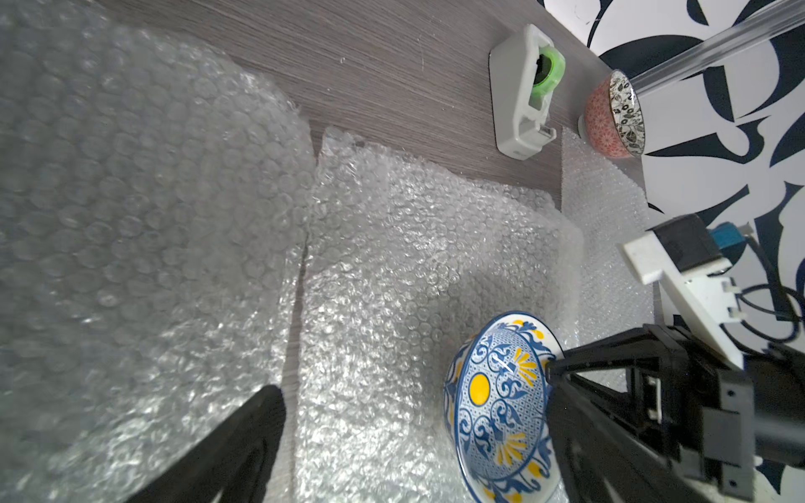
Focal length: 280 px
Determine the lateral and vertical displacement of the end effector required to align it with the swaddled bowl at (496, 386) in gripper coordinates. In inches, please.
Shift 2.8 in to the right and 4.2 in down.
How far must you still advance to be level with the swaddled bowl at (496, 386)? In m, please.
0.088 m.
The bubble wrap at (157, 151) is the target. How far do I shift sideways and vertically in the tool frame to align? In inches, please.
To center the bubble wrap at (157, 151) on the tool axis, the gripper moves 5.0 in to the left and 2.5 in up.
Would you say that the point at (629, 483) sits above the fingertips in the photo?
No.
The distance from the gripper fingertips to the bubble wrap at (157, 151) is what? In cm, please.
Distance is 16.5 cm.
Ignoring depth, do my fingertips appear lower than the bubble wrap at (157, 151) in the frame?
Yes.
